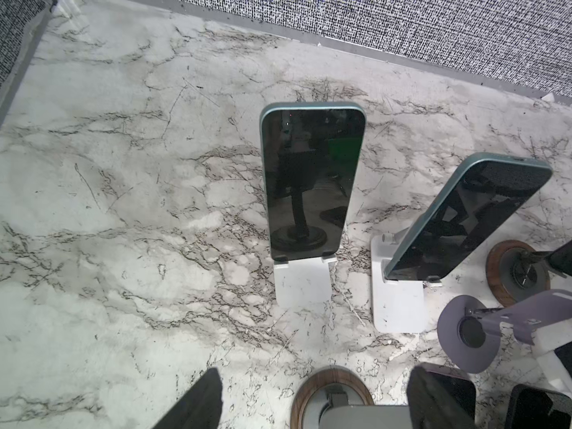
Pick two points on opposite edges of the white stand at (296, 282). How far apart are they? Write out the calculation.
True size ≈ 6.5 cm
Opposite edges: (275, 285), (330, 279)
Size in pixels = √((330 − 275)² + (285 − 279)²) = 55 px
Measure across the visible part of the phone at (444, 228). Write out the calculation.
True size ≈ 14.6 cm
Opposite edges: (390, 279), (520, 157)
Size in pixels = √((520 − 390)² + (279 − 157)²) = 178 px
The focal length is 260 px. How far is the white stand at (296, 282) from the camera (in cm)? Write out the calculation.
Depth = focal length × true size ÷ size in pixels = 260 × 6.5 ÷ 55 = 30.7 cm
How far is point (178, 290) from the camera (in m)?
0.283
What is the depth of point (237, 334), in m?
0.282
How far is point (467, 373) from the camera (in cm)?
31.0
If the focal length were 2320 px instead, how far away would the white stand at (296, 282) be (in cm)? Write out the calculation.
Depth = focal length × true size ÷ size in pixels = 2320 × 6.5 ÷ 55 = 274.2 cm
